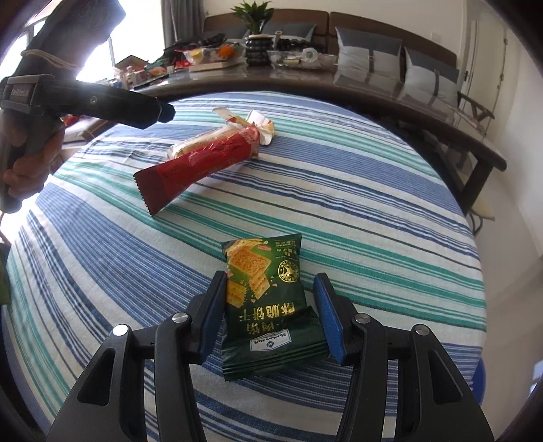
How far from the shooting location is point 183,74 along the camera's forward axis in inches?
22.87

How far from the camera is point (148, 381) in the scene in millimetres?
78

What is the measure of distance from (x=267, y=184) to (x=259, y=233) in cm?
5.6

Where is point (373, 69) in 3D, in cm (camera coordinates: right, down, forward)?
(85.0, -126.0, 120.0)

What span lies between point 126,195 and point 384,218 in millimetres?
251

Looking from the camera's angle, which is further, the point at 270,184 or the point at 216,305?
the point at 270,184

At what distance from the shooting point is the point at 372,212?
0.167m

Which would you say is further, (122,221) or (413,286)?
(122,221)

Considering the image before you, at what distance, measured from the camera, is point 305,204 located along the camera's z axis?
0.172 m

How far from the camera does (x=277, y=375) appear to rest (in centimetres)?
8.9

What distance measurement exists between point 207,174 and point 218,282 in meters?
0.101

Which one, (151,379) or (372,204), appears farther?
(372,204)

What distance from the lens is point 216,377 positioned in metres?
0.087

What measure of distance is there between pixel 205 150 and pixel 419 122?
471 mm

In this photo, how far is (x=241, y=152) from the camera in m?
0.184

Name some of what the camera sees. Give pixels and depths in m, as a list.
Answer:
- striped cloth (373,204): 0.174 m

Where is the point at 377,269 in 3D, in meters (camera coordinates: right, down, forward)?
(0.076, 0.032, 0.131)

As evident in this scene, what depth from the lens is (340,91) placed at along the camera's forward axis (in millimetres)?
374
